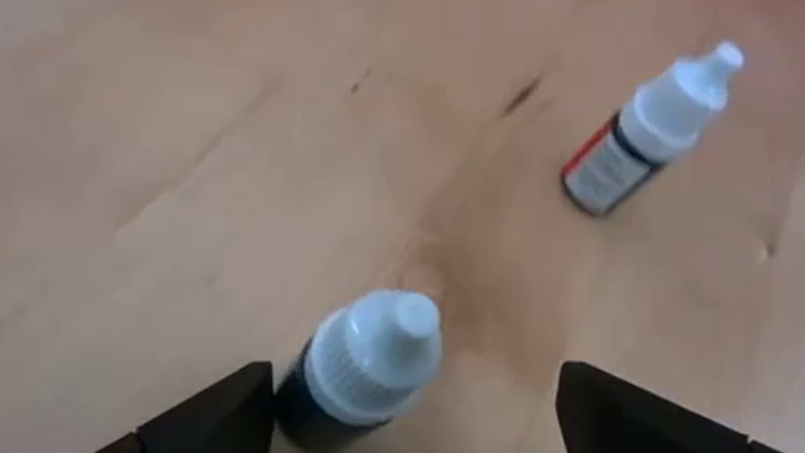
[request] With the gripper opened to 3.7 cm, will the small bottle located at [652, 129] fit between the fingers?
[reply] Yep.
